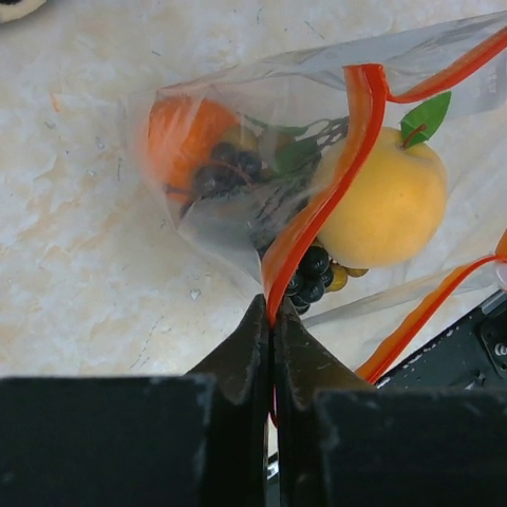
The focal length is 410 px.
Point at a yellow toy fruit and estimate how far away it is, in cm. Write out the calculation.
Location: (387, 217)
Endpoints: (355, 268), (428, 148)
Size in the image = sqrt((428 - 355)^2 + (268 - 148)^2) = 140 px
Real size ≈ 7.6 cm
Distance = focal length * real size / size in the image = 410 * 7.6 / 140 = 22.3 cm
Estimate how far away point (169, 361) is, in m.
0.347
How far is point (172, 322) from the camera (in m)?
0.348
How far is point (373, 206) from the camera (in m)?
0.210
